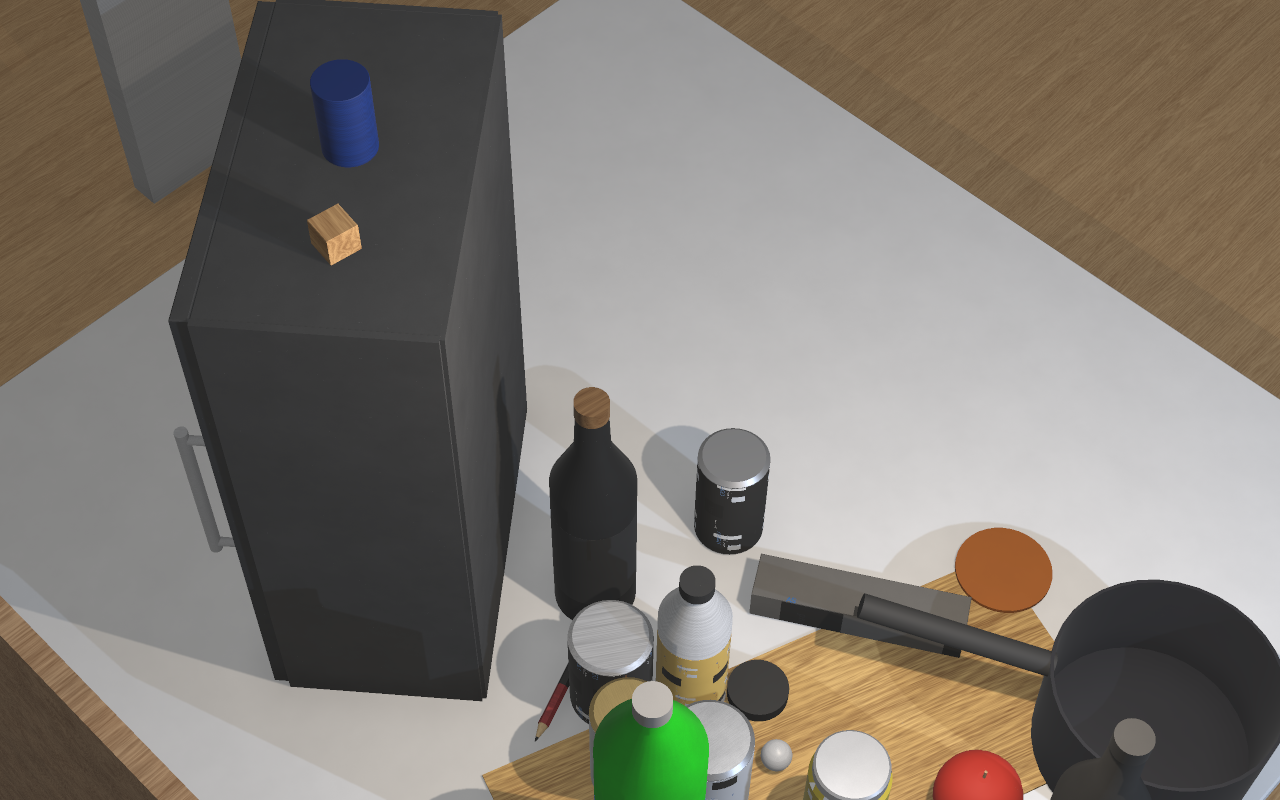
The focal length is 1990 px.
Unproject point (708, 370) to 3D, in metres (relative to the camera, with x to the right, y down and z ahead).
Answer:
(0.069, -0.030, 2.007)

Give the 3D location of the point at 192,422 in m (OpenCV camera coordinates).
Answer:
(-0.442, 0.022, 1.964)

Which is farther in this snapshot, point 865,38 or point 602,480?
point 865,38

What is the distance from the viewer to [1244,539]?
6.213 feet

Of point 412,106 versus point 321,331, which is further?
point 412,106

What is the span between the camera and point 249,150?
1462 millimetres

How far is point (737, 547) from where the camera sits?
1865 millimetres

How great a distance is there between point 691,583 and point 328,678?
1.193 feet

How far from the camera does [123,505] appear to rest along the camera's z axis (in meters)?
1.906

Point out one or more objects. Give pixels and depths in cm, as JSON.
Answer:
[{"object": "can", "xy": [607, 649], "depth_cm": 169.1}, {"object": "coaster", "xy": [1003, 570], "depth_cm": 186.3}]

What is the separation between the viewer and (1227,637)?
174.2cm

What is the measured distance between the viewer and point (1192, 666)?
5.920 feet

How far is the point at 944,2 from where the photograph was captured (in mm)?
3254

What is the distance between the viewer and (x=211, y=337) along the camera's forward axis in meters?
1.374

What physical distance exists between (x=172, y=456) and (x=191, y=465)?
39.3 centimetres

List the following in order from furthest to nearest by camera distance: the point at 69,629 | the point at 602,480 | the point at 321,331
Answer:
1. the point at 69,629
2. the point at 602,480
3. the point at 321,331

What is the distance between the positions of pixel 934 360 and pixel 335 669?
2.243ft

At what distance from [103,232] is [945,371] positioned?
4.817ft
